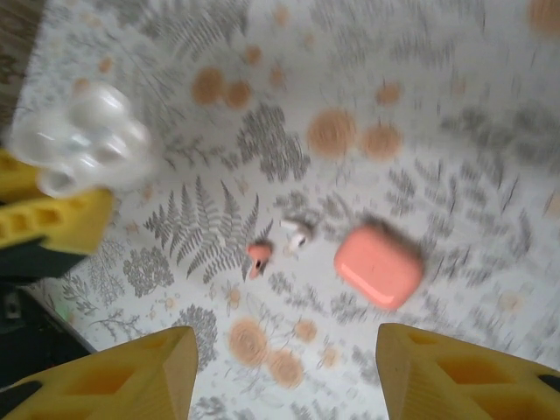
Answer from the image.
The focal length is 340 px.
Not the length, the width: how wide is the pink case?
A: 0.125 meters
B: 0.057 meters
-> B
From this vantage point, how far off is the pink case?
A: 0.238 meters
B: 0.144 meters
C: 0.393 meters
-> A
